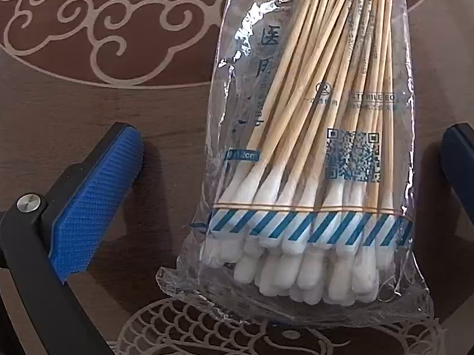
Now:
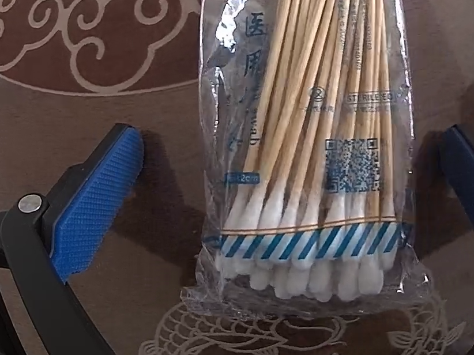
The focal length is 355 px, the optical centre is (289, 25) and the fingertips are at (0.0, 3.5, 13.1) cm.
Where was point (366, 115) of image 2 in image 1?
[369, 112]
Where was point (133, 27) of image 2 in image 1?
[156, 31]
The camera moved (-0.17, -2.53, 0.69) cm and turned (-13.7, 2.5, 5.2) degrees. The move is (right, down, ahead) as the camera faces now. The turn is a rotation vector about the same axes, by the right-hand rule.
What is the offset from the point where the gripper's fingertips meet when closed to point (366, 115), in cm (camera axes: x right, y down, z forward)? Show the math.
Same point in image 1: (369, 112)
Lens distortion: small
Corrected for the turn = (369, 112) rotated by (13.7, -2.5, -5.2) degrees = (354, 19)
Disparity in y = 19 - 115 = -96 px
Pixels from centre = 19 - 25 = -6 px
Depth = (focal length × move down - pixels from centre × move ahead) / disparity = (355 × (-2.53) - (-6) × 0.69) / (-96) = (-898.15 - (-4.14)) / (-96) = -894.01 / (-96) = 9.3 cm
Right of the camera ≈ 2.1 cm
Down from the camera ≈ 2.5 cm
From the fingertips = (right, down, depth) - fingertips = (2.1, 2.5, 9.3) - (0.0, 3.5, 13.1) = (2.1, -1.0, -3.8) cm
Would the fingertips close on that exact spot? no
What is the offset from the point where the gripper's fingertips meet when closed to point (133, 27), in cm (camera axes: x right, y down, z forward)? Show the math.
Same point in image 1: (156, 31)
Lens distortion: large, but it has little effect on this depth
Corrected for the turn = (156, 31) rotated by (13.7, -2.5, -5.2) degrees = (132, -42)
Disparity in y = -42 - 27 = -69 px
Pixels from centre = -42 - 25 = -67 px
Depth = (focal length × move down - pixels from centre × move ahead) / disparity = (355 × (-2.53) - (-67) × 0.69) / (-69) = (-898.15 - (-46.23)) / (-69) = -851.92 / (-69) = 12.3 cm
Right of the camera ≈ -5.8 cm
Down from the camera ≈ 0.1 cm
From the fingertips = (right, down, depth) - fingertips = (-5.8, 0.1, 12.3) - (0.0, 3.5, 13.1) = (-5.8, -3.4, -0.8) cm
Would the fingertips close on that exact spot? no
